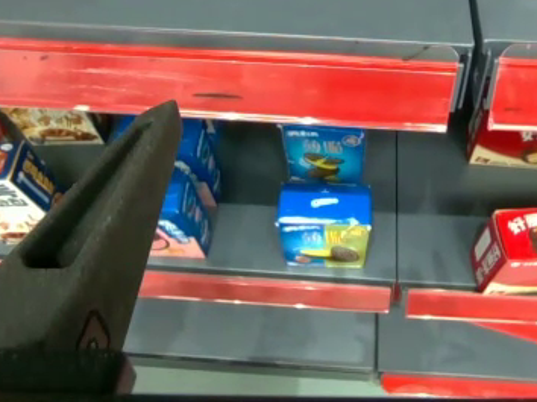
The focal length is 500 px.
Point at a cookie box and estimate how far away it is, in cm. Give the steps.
Pixel: (322, 211)
Endpoints: (276, 224), (370, 227)
Size in pixels = √((370 − 276)² + (227 − 224)²) = 94 px
True size ≈ 9.7 cm
Distance = focal length × true size / size in pixels = 500 × 9.7 / 94 = 51.6 cm
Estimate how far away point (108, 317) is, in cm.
8.4
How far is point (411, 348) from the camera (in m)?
0.87
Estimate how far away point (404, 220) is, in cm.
63.2
